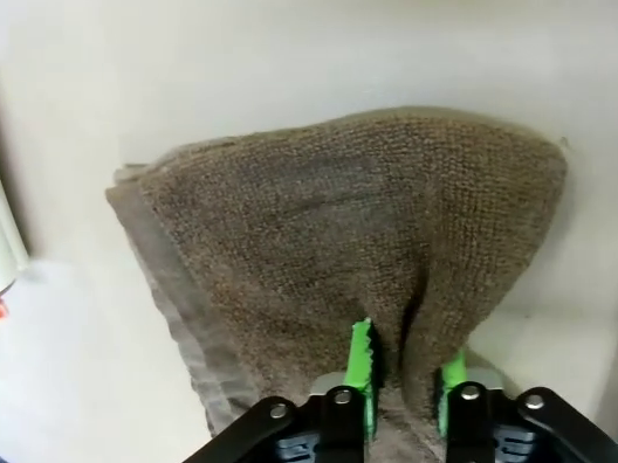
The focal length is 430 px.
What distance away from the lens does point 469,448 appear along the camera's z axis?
0.078m

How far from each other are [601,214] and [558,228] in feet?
0.051

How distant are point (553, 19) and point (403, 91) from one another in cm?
5.1

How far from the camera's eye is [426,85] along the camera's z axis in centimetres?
11.6

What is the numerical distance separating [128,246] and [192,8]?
10.3cm

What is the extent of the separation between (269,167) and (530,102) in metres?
0.081

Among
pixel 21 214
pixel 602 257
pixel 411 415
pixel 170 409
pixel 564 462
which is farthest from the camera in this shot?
pixel 170 409

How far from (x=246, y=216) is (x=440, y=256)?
0.062 meters

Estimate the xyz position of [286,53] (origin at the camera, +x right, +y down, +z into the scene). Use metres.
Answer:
(-0.007, -0.055, 0.124)

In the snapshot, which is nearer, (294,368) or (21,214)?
(294,368)

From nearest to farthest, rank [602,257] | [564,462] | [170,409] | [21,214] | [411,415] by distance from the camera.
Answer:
[564,462] < [602,257] < [411,415] < [21,214] < [170,409]

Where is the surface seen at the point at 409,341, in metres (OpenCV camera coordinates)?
(0.032, 0.036, 0.133)

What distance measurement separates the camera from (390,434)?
160mm

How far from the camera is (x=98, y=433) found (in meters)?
0.267

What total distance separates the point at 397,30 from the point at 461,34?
19 millimetres

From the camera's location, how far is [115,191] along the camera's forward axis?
15.5cm

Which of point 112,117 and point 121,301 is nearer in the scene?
point 112,117

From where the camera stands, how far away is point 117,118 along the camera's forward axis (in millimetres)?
150

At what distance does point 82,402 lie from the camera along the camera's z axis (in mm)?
253

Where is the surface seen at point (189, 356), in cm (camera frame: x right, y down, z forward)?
(-5.3, 5.5, 17.9)

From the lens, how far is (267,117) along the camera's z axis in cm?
13.4

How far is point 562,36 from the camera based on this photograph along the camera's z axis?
0.098 meters
